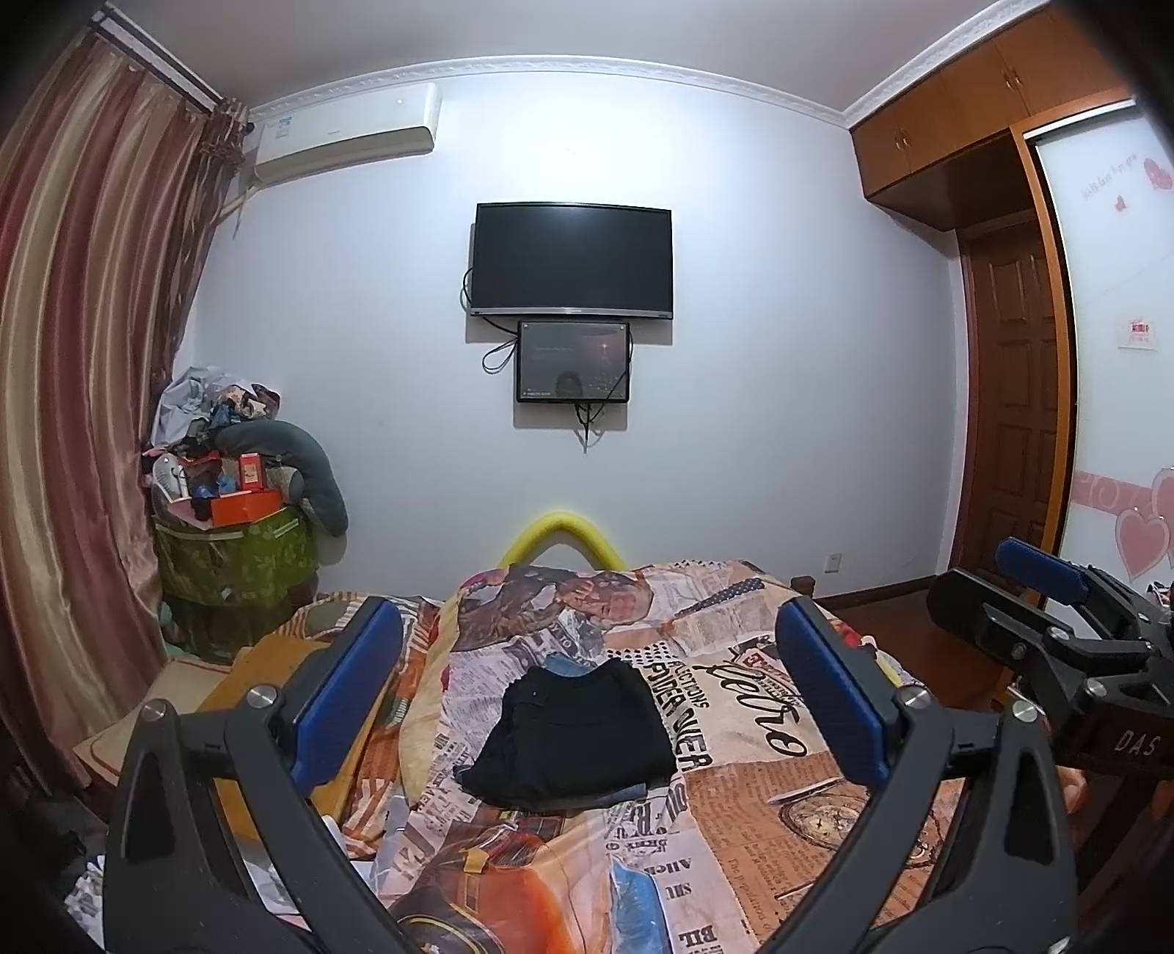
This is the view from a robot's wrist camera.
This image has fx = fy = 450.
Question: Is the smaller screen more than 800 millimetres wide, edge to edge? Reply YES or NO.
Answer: NO.

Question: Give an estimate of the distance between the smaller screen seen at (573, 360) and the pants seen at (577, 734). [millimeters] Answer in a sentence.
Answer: I'd say 1262 millimetres.

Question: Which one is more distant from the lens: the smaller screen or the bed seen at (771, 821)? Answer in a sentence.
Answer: My answer is the smaller screen.

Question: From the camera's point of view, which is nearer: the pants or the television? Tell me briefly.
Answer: The pants, by the look of it.

